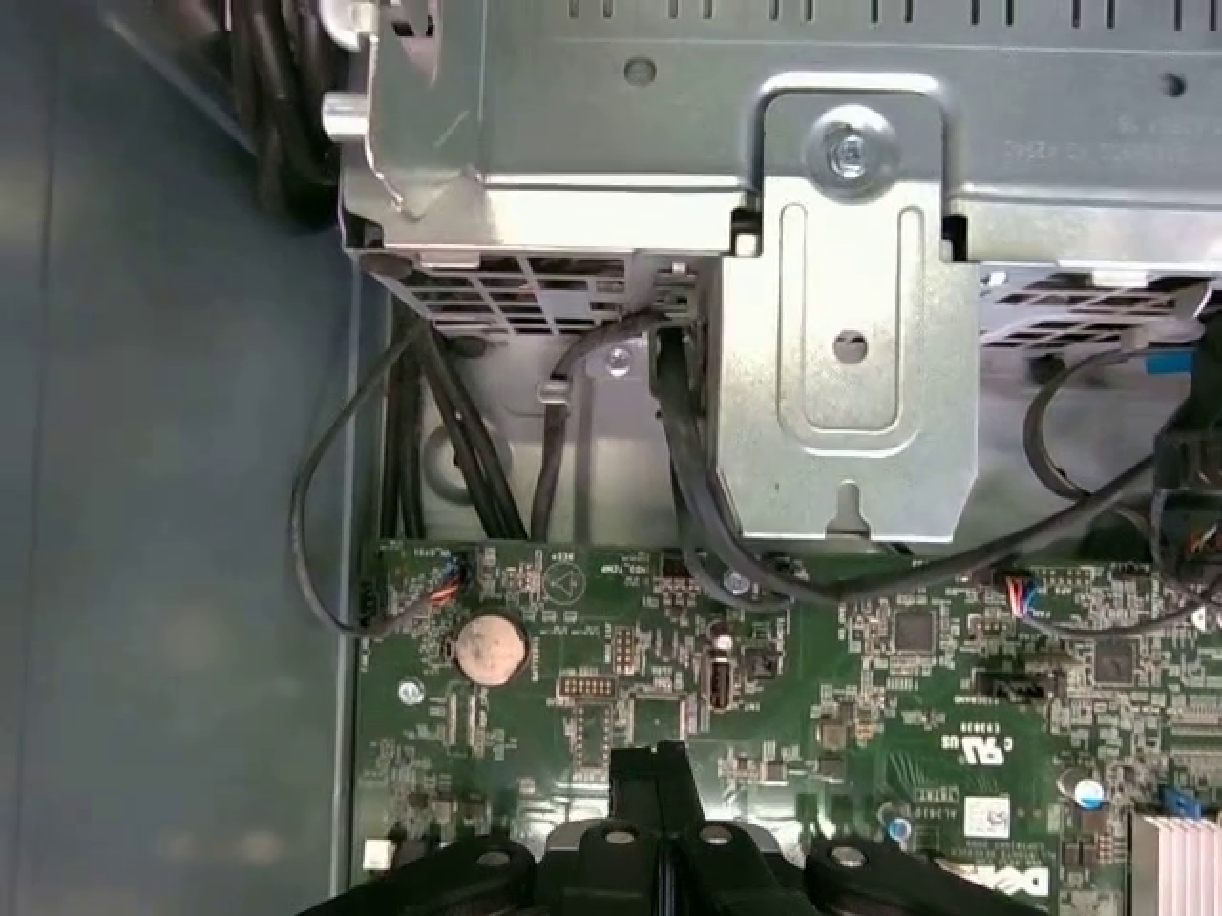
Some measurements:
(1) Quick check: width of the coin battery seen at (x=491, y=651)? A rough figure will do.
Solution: Around 2 centimetres
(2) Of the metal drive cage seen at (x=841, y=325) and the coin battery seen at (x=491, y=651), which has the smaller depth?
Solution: The metal drive cage
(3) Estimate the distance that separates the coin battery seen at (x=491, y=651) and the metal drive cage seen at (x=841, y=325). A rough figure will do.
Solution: Around 13 centimetres
